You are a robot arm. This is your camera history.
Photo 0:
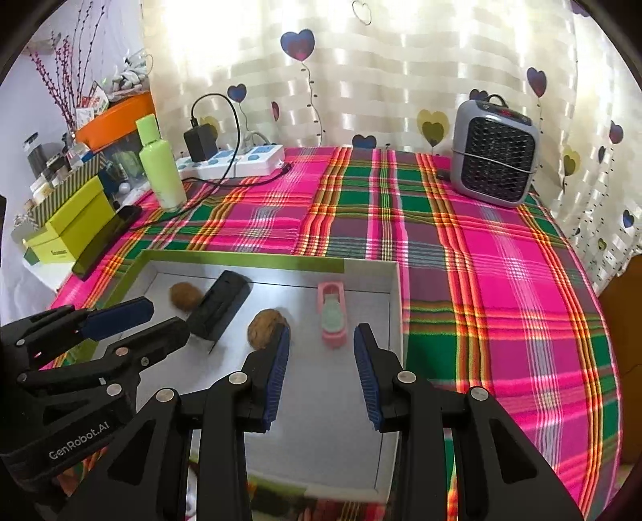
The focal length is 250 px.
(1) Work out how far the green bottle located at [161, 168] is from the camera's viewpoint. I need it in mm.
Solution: The green bottle located at [161, 168] sits about 275 mm away.
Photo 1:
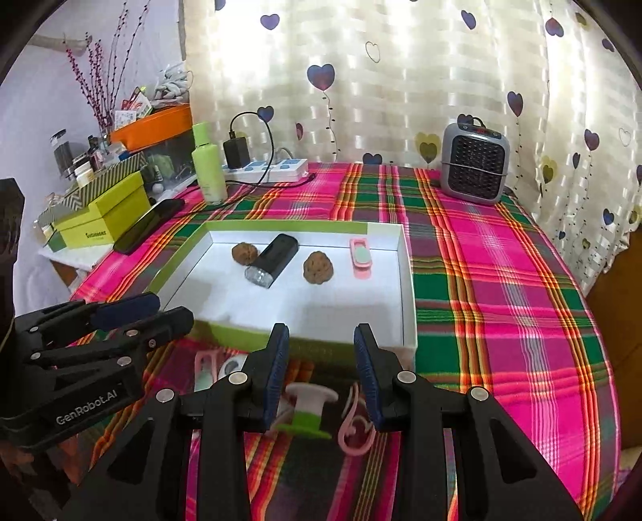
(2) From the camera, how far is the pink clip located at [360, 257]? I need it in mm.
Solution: Looks like 233 mm.
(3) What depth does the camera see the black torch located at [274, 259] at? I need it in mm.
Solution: The camera is 245 mm from the black torch located at [274, 259].
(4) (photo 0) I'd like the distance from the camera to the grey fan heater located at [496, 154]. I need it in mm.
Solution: 217 mm or so.
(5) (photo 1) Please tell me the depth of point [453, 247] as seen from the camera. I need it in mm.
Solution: 269 mm or so.
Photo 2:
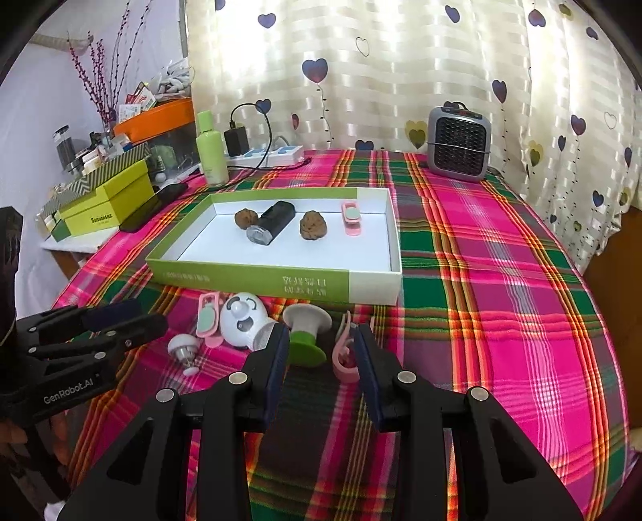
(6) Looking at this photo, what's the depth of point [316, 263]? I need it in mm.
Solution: 236 mm, roughly.
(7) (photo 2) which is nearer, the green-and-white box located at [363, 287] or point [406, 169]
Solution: Closer: the green-and-white box located at [363, 287]
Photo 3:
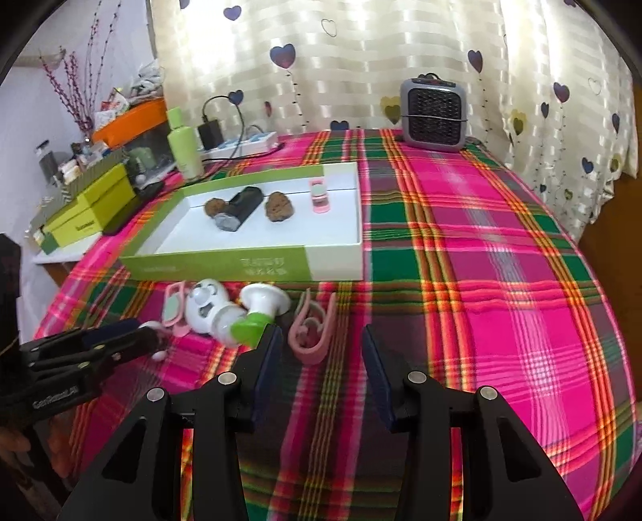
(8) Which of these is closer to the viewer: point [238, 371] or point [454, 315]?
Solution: Point [238, 371] is in front.
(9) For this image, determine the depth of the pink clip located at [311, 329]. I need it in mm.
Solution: That's 146 mm.
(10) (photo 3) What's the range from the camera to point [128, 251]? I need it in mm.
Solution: The camera is 208 mm from point [128, 251].
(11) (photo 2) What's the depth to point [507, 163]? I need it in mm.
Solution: About 465 mm.
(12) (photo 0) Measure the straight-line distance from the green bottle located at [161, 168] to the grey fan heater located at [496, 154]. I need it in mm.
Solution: The distance is about 440 mm.
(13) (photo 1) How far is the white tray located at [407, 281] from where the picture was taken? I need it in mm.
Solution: It's about 200 mm away.
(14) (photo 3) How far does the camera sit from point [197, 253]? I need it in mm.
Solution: Depth: 177 mm.
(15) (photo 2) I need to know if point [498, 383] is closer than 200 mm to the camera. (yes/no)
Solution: Yes
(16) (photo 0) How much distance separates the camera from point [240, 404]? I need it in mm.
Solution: Its depth is about 70 mm.
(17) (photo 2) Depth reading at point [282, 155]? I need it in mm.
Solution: About 468 mm.
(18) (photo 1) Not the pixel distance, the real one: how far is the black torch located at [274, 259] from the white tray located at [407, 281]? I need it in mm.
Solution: Close to 130 mm.
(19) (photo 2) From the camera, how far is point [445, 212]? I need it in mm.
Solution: The camera is 294 mm from point [445, 212].
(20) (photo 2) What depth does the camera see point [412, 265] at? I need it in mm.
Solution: It's 222 mm away.
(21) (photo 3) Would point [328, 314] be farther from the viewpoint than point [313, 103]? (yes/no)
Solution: No
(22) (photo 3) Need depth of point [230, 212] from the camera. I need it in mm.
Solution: Close to 245 mm.
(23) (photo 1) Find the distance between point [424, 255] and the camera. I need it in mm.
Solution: About 262 mm.
